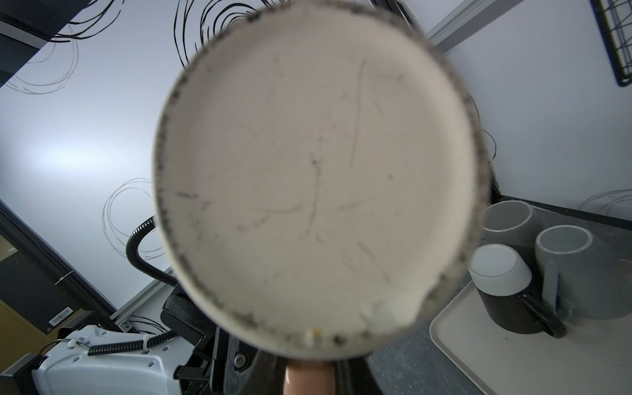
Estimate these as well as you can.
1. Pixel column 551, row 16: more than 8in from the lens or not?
yes
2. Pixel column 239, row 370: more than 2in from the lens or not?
yes
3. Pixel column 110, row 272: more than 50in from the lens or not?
no
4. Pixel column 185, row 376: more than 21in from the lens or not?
no
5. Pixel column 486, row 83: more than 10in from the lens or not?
yes
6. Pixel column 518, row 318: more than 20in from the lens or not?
no
